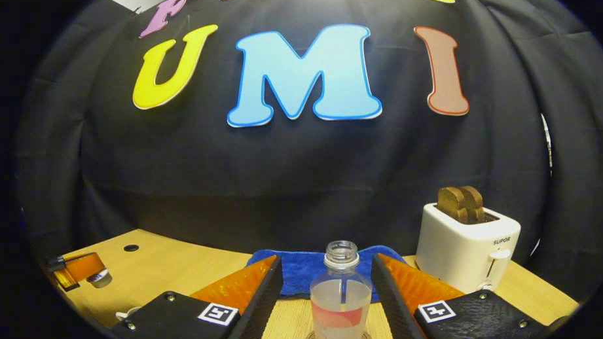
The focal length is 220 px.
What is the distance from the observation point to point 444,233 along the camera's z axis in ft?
0.773

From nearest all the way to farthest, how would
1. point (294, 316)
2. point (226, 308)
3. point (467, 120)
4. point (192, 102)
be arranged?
point (226, 308)
point (294, 316)
point (467, 120)
point (192, 102)

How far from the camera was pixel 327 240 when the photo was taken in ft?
1.339

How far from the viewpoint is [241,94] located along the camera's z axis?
426mm

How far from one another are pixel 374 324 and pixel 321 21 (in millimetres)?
704

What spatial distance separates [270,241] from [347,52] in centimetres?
50.7

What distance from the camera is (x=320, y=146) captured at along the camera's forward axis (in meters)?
0.399

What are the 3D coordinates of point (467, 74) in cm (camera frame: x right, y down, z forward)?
(42.4, -28.6, 35.9)

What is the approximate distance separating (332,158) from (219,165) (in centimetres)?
24.4

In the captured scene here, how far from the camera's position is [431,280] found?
3.33 inches

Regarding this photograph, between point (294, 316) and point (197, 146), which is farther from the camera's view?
point (197, 146)

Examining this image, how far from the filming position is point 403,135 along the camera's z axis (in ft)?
1.237

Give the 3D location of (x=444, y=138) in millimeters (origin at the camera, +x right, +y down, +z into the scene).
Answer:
(309, -78, 370)

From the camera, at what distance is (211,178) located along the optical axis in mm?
440

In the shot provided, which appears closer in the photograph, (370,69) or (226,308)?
(226,308)

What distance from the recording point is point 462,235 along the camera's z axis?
0.625 feet

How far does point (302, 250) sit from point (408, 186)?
0.270m

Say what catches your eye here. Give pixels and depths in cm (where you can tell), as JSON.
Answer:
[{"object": "water bottle", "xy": [340, 307]}, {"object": "folded blue towel", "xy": [304, 269], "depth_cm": 34.0}, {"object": "white toaster", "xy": [467, 248], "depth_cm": 17.9}, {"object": "table", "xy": [179, 269], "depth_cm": 33.6}]
